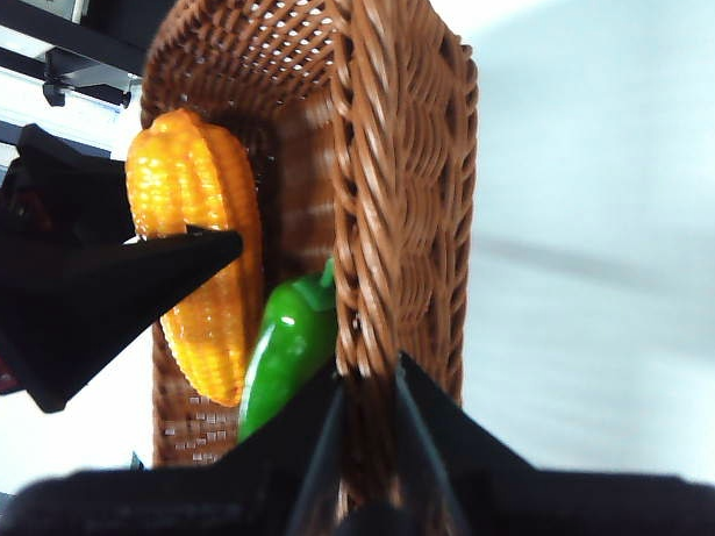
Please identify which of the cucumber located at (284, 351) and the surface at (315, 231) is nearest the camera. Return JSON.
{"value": "cucumber located at (284, 351)"}

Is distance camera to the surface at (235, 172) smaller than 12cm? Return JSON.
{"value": false}

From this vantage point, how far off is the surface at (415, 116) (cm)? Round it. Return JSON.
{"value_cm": 14}

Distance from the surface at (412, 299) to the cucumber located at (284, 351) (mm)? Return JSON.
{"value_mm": 53}

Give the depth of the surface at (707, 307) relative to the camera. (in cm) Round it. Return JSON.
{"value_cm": 22}

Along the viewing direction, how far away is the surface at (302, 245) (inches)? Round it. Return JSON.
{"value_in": 10}

